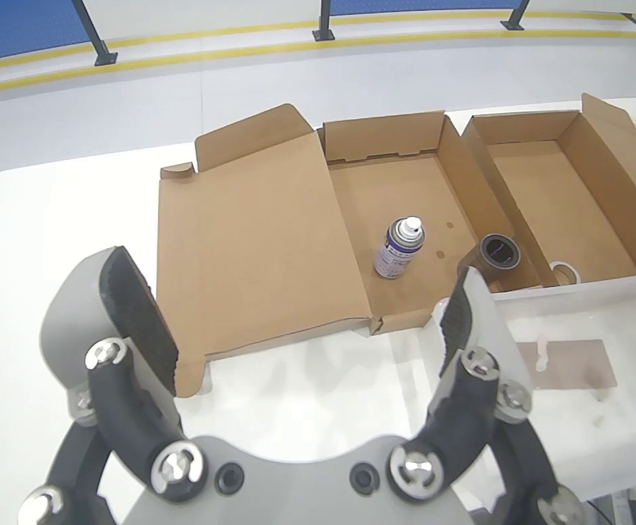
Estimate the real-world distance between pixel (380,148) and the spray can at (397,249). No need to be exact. ~0.24 meters.
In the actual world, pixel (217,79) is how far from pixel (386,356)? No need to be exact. ~2.00 meters.
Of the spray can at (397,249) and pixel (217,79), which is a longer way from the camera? Pixel (217,79).
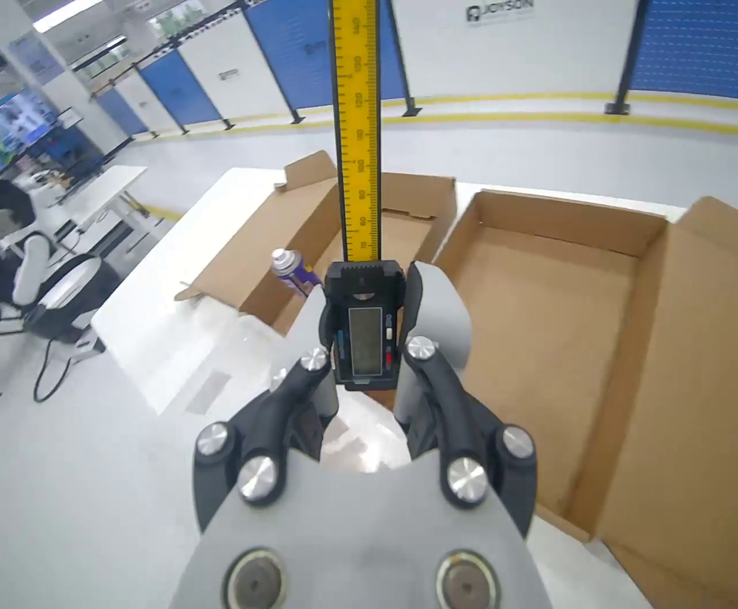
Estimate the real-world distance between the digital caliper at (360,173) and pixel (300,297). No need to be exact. ~0.38 meters.
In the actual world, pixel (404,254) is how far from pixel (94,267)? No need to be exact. ~2.93 meters.
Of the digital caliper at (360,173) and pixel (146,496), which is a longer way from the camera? Pixel (146,496).
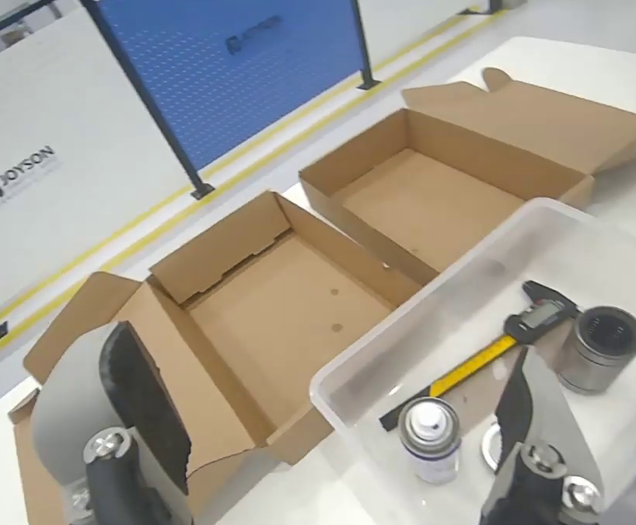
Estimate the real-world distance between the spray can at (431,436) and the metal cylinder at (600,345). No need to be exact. ~0.16 meters.
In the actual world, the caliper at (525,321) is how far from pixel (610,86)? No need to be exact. ~0.54 meters.
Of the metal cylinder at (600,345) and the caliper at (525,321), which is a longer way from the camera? The caliper.
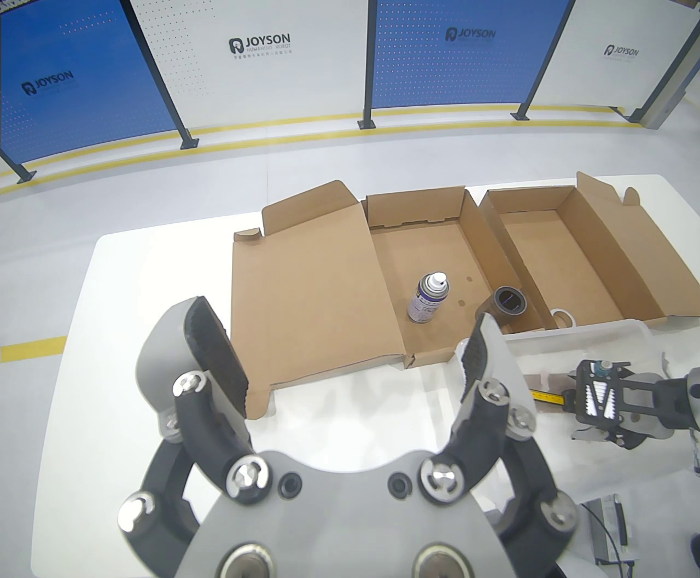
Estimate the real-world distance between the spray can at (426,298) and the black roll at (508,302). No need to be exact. ~0.14 meters.
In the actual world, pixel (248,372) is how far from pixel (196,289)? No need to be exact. ~0.20 meters.
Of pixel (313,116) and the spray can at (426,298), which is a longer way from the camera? Pixel (313,116).
